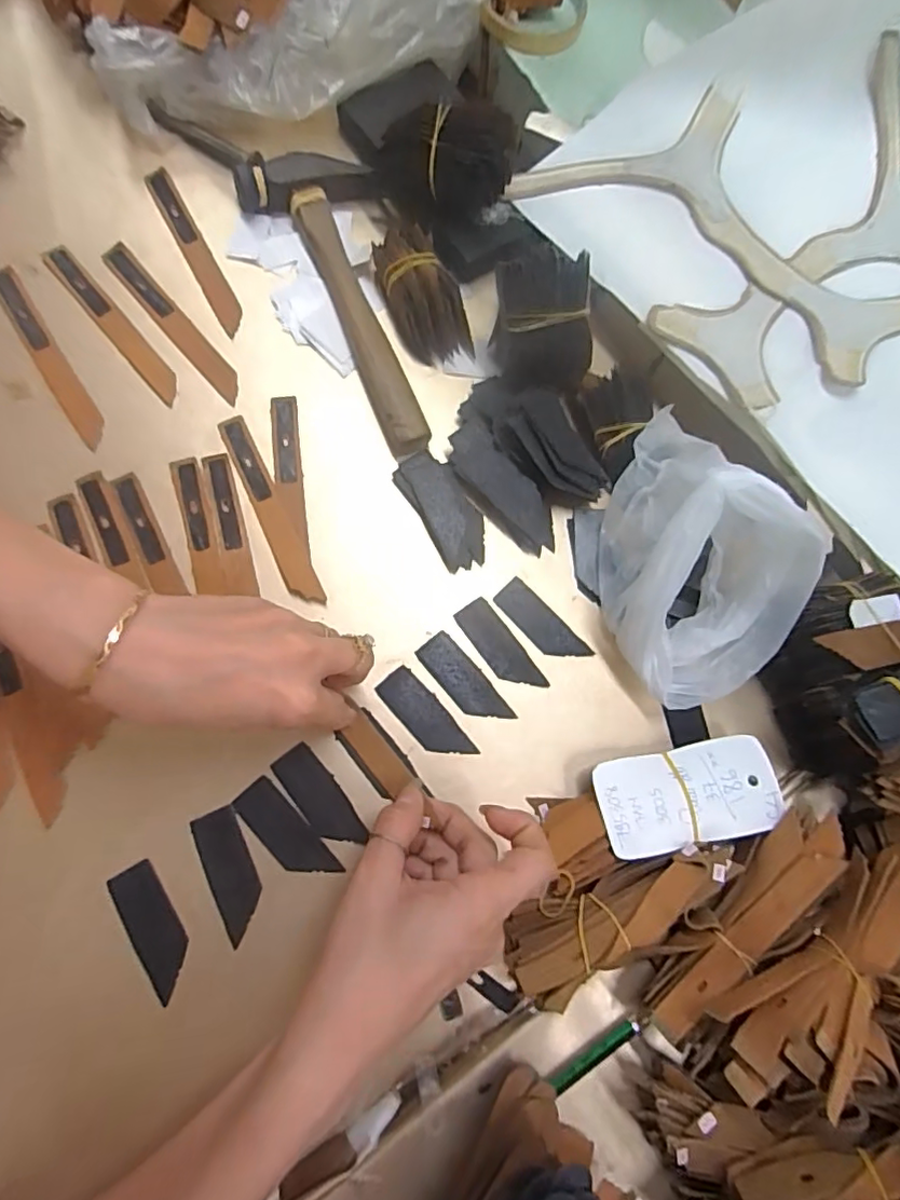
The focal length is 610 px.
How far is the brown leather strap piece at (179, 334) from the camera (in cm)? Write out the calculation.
Opposite edges: (109, 249), (236, 395)
Physical size ≈ 12.1 cm
Size in the image = √((236 − 109)² + (395 − 249)²) = 194 px
Distance from the camera = focal length × physical size / size in the image = 610 × 12.1 / 194 = 38.0 cm
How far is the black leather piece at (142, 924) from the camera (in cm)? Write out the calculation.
Opposite edges: (110, 878), (170, 1000)
Physical size ≈ 6.8 cm
Size in the image = √((170 − 110)² + (1000 − 878)²) = 136 px
Distance from the camera = focal length × physical size / size in the image = 610 × 6.8 / 136 = 30.5 cm
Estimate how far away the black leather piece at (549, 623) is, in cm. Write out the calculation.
Opposite edges: (514, 578), (591, 656)
Physical size ≈ 6.7 cm
Size in the image = √((591 − 514)² + (656 − 578)²) = 110 px
Distance from the camera = focal length × physical size / size in the image = 610 × 6.7 / 110 = 37.2 cm
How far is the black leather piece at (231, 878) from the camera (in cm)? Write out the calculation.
Opposite edges: (195, 819), (241, 942)
Physical size ≈ 6.8 cm
Size in the image = √((241 − 195)² + (942 − 819)²) = 131 px
Distance from the camera = focal length × physical size / size in the image = 610 × 6.8 / 131 = 31.7 cm
